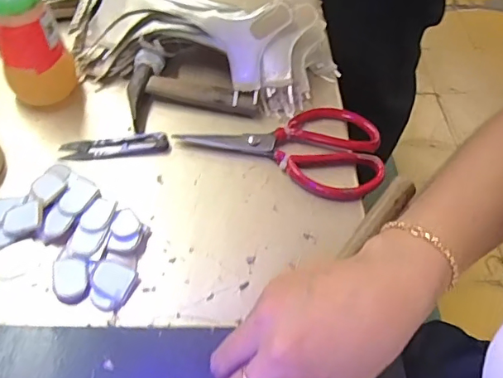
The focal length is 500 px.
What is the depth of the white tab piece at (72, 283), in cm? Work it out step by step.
Endpoints: (69, 257), (69, 304)
Physical size ≈ 3.7 cm
Apparent size = 304 − 257 = 47 px
Distance = focal length × physical size ÷ apparent size = 500 × 3.7 ÷ 47 = 39.4 cm
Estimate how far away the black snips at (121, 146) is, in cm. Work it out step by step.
Endpoints: (60, 152), (169, 140)
Physical size ≈ 10.3 cm
Apparent size = √((169 − 60)² + (152 − 140)²) = 110 px
Distance = focal length × physical size ÷ apparent size = 500 × 10.3 ÷ 110 = 46.8 cm
